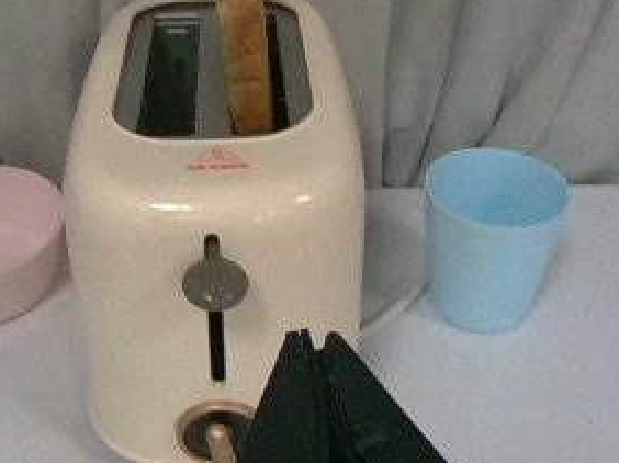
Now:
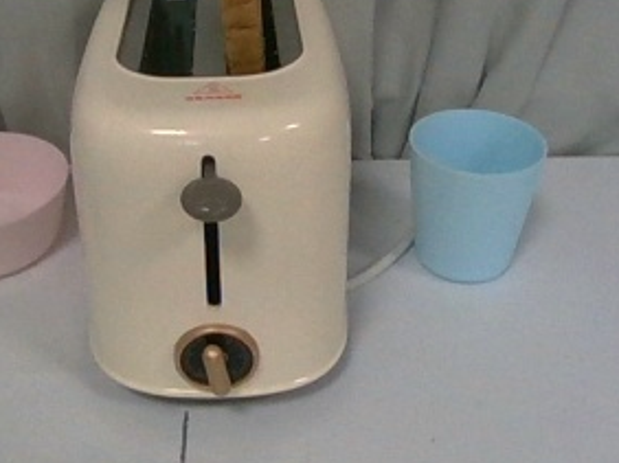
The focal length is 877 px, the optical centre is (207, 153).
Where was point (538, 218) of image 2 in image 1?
[558, 255]
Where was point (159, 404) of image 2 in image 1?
out of view
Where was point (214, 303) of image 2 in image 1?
[218, 380]
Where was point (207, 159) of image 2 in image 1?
[210, 237]
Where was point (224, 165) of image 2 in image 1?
[229, 244]
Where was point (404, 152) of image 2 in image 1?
[418, 184]
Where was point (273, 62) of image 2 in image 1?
[280, 114]
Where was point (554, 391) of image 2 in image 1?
[577, 459]
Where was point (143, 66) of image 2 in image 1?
[142, 119]
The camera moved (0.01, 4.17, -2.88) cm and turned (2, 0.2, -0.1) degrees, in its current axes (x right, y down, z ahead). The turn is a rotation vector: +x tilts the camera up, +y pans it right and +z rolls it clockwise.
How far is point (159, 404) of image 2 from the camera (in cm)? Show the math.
In image 1: out of view, so can't triangulate
Estimated depth ≈ 43.9 cm
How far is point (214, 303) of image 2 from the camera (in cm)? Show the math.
In image 1: (218, 380)
Lens distortion: small
Without the rotation = (218, 380) rotated by (-2, -0.2, 0.1) degrees = (215, 413)
Parallax in y = 413 - 303 = 110 px
Pixels from centre = 413 - 153 = 260 px
Depth = (focal length × move down - pixels from centre × move ahead) / parallax = (877 × 4.17 - 260 × (-2.88)) / 110 = (3657.09 - (-748.8)) / 110 = 4405.89 / 110 = 40.1 cm
